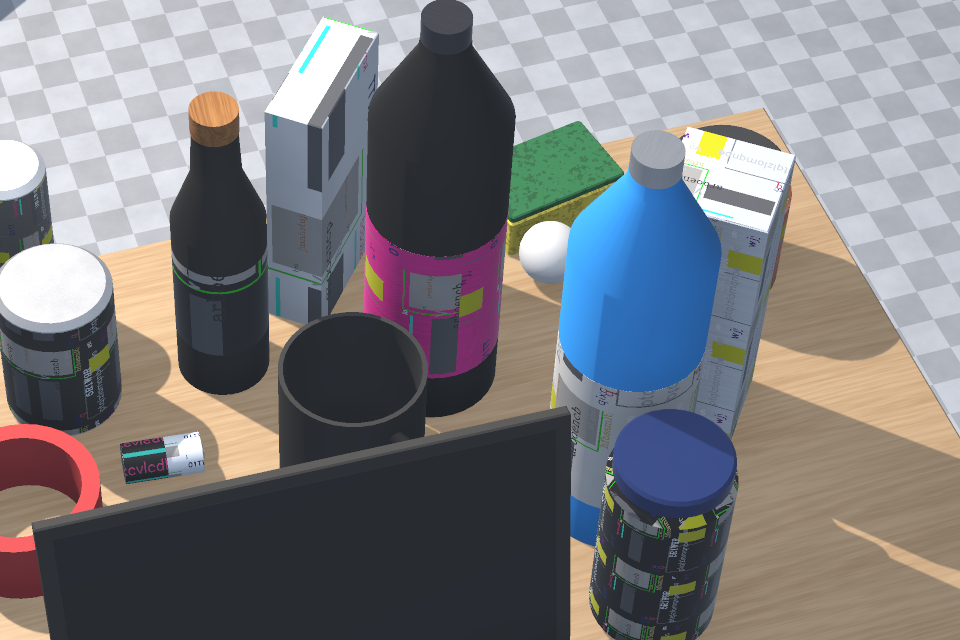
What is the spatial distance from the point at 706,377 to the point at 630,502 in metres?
0.171

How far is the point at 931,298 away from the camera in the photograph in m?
2.798

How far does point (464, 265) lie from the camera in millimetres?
1597

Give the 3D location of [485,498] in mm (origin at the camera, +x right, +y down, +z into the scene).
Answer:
(3, 101, 1480)

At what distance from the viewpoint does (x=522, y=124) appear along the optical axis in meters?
2.942

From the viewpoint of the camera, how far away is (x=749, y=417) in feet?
5.629

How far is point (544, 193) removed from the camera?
5.858 feet

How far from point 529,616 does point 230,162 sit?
12.78 inches

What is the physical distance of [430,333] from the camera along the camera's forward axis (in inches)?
64.56

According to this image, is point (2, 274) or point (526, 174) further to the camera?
point (526, 174)

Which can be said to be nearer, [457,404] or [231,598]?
[231,598]

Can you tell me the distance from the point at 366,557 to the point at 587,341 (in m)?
0.178

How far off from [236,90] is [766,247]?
4.890 feet

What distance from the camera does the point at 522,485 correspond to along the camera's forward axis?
1.483 m

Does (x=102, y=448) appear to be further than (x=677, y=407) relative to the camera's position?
Yes

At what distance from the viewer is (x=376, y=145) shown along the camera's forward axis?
154.6 centimetres

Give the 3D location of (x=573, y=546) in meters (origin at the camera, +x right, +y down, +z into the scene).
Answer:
(0.059, 0.142, 1.640)

